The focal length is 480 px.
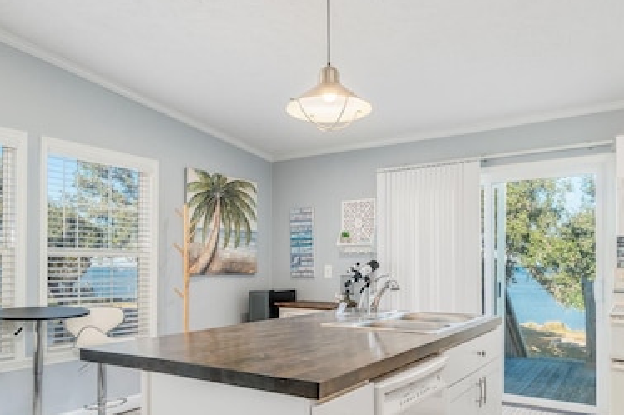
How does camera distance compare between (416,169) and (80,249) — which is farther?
(416,169)

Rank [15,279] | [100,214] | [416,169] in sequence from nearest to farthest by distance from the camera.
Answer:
[15,279]
[100,214]
[416,169]

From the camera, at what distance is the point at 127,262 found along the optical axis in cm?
414

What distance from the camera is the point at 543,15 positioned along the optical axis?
2781 mm

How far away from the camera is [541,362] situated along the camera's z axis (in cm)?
427

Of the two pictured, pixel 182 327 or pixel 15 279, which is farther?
pixel 182 327

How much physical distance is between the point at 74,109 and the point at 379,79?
236 centimetres

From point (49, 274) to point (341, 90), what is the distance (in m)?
2.69

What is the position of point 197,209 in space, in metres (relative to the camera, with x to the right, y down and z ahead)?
(-1.12, 0.03, 4.77)

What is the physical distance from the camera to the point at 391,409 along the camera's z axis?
1.49 m

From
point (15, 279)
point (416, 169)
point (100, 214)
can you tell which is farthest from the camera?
point (416, 169)

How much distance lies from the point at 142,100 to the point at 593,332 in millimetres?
4377

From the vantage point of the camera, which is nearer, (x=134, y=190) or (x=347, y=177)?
(x=134, y=190)

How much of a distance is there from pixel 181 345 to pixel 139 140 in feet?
9.81

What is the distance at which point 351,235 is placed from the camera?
17.0 ft

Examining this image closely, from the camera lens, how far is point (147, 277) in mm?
4244

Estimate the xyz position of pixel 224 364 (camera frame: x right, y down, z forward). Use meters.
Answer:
(-0.26, 0.47, 1.39)

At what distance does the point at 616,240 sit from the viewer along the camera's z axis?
3.83 m

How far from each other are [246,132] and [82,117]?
5.45ft

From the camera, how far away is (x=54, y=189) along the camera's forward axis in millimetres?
3658

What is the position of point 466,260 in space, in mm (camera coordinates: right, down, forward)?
(1421, 505, 4378)

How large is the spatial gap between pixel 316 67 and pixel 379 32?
0.66 metres

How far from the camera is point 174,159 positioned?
4618 mm
